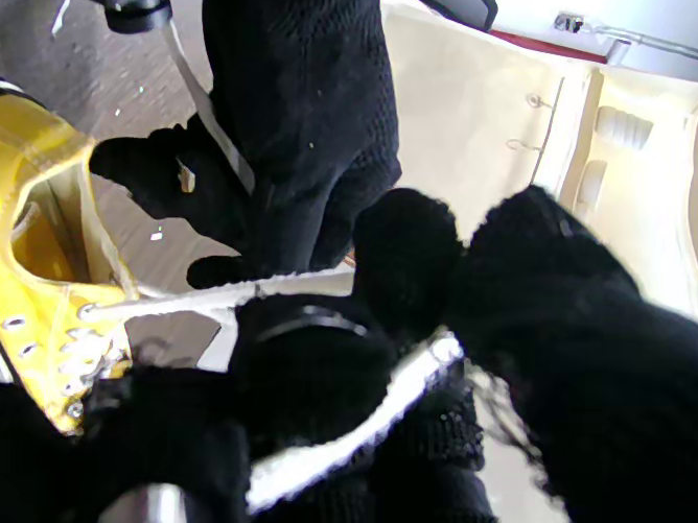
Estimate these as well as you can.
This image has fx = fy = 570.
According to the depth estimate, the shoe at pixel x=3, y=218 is 16 cm from the camera.
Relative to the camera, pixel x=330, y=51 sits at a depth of 17 cm.
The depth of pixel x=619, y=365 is 7 cm.
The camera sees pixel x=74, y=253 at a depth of 21 cm.
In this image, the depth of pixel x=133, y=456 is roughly 6 cm.
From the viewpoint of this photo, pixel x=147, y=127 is 37 cm away.
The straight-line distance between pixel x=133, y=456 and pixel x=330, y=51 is 14 cm.
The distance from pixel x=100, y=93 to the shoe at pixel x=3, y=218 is 16 cm.
